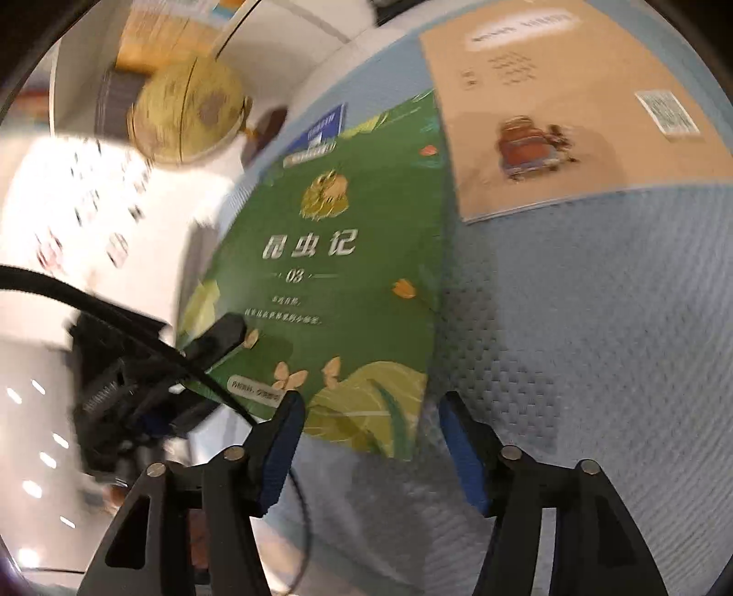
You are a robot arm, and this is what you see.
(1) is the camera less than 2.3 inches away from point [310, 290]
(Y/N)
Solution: N
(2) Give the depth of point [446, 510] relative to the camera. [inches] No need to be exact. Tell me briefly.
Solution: Depth: 5 inches.
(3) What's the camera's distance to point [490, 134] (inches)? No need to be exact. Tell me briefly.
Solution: Estimated at 5 inches.
